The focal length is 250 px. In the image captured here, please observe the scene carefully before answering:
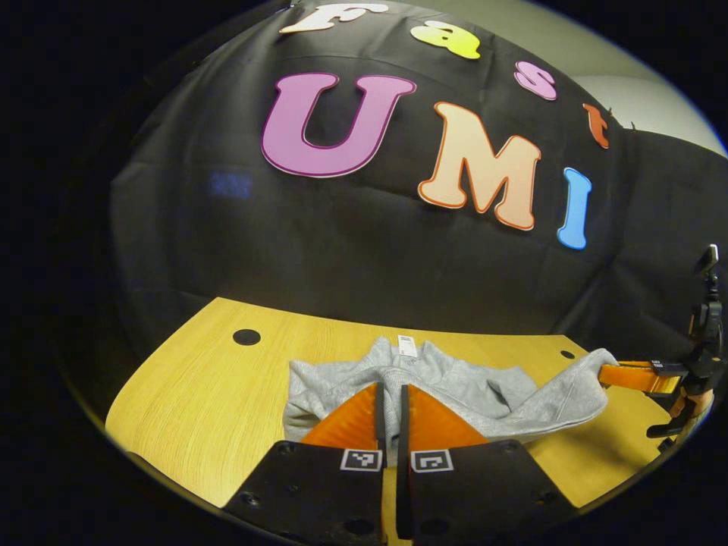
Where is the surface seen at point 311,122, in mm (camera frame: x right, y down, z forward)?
(-123, -354, 409)

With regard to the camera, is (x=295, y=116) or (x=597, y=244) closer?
(x=295, y=116)

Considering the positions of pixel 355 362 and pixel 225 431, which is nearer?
pixel 225 431

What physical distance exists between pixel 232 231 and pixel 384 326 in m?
0.433

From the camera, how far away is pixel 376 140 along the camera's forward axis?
41.8 cm

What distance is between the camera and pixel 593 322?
56.3 centimetres

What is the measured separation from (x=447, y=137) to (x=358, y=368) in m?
0.523

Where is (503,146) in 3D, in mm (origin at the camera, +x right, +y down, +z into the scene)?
(312, -341, 424)

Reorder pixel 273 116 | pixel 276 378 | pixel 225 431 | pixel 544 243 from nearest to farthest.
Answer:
pixel 225 431 < pixel 276 378 < pixel 273 116 < pixel 544 243

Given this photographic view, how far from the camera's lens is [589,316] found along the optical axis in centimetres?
57.8

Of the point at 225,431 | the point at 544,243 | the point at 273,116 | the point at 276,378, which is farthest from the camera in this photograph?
the point at 544,243

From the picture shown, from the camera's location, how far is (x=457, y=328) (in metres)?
0.578

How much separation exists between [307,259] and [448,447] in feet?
1.584

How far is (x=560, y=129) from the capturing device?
1.359 ft

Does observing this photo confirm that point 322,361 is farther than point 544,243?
No

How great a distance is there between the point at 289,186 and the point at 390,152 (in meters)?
0.217

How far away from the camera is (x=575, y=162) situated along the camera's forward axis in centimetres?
45.1

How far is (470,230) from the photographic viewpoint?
19.14 inches

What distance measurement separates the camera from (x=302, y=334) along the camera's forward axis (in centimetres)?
47.0

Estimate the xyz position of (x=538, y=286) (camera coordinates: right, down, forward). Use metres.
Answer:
(0.489, 0.041, 0.555)

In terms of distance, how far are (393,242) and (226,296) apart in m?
0.434

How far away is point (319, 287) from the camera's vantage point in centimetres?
53.4

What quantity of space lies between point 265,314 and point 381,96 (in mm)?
599
